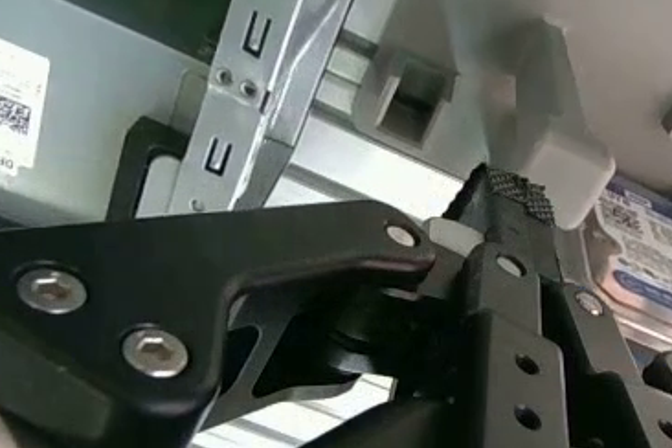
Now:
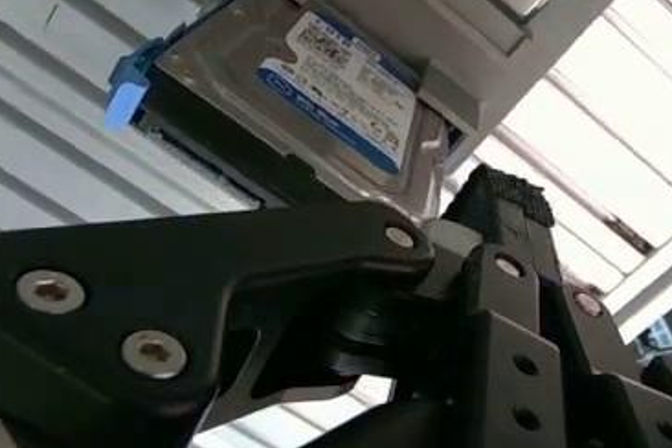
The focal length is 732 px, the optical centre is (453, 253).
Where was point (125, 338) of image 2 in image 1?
on the gripper
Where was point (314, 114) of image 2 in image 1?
[663, 300]
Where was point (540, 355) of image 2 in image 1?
on the gripper
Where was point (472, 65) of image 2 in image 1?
out of view
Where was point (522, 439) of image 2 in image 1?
on the gripper
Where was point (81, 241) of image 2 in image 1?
on the gripper
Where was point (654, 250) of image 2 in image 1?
out of view
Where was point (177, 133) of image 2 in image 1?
hidden
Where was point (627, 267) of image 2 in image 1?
out of view
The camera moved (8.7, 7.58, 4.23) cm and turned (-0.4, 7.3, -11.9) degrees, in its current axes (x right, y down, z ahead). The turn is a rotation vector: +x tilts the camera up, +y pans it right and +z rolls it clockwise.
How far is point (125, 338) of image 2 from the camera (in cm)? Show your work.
Same point in image 1: it moves with the camera, so can't triangulate
Depth ≈ 7.2 cm
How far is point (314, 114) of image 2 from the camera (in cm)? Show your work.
Same point in image 1: (663, 300)
Lens distortion: small
Without the rotation = (663, 300) rotated by (0.4, -7.3, 11.9) degrees = (553, 325)
Parallax in x = 553 - 314 = 239 px
Pixels from centre = 553 - 453 = 100 px
Depth = (focal length × move right - pixels from centre × move ahead) / parallax = (732 × 8.7 - 100 × 4.23) / 239 = (6368.4 - 423) / 239 = 5945.4 / 239 = 24.9 cm
